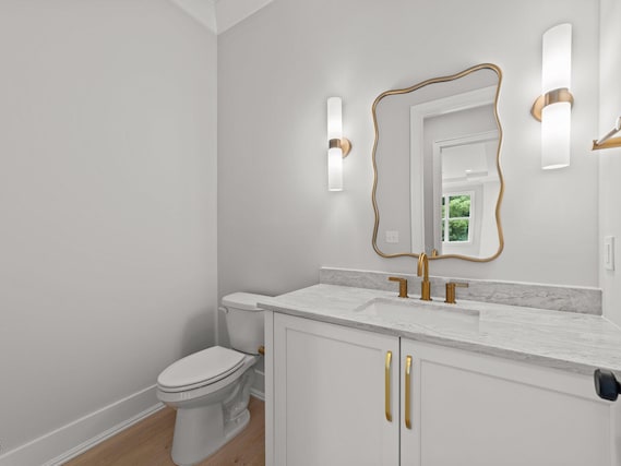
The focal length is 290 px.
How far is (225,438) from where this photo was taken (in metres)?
1.63

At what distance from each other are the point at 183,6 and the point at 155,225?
158cm

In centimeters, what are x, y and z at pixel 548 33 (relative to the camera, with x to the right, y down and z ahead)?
(88, -74, 107)

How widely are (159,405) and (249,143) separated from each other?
1906 mm

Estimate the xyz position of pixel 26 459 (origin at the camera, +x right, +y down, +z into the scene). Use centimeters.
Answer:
(-135, 108, 139)

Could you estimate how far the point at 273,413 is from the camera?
4.10ft

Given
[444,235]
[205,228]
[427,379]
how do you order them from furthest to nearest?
[205,228], [444,235], [427,379]

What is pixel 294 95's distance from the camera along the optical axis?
189 cm

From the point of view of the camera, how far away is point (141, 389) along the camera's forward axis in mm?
1872

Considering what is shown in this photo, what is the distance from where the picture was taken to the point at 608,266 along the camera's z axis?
3.15ft

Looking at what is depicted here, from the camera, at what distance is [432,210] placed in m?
1.41

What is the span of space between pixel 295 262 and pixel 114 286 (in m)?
1.09

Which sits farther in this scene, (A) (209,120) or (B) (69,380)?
(A) (209,120)

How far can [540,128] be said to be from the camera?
1.15 metres

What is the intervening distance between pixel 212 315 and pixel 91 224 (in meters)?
1.08

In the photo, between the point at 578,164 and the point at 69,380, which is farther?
the point at 69,380

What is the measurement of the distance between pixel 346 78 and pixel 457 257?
1.16 meters

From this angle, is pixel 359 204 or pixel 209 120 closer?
pixel 359 204

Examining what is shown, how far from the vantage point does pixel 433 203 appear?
1.41 metres

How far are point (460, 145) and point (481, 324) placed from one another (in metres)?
0.81

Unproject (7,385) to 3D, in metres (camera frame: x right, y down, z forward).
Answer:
(-1.40, 0.71, 1.36)

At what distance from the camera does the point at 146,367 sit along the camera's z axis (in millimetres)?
1894

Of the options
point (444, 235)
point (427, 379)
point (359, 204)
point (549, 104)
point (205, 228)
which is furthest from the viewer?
point (205, 228)
